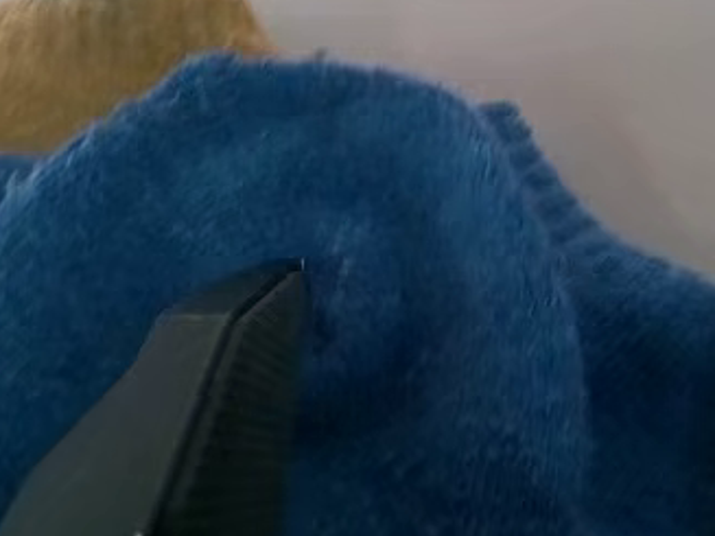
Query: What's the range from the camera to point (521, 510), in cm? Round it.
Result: 8 cm
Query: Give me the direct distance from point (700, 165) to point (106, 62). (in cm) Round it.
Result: 9 cm
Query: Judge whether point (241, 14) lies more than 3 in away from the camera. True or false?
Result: true
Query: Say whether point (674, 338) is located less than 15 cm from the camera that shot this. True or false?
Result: true
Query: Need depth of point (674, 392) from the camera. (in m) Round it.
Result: 0.10 m
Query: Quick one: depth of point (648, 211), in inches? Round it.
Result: 4 in
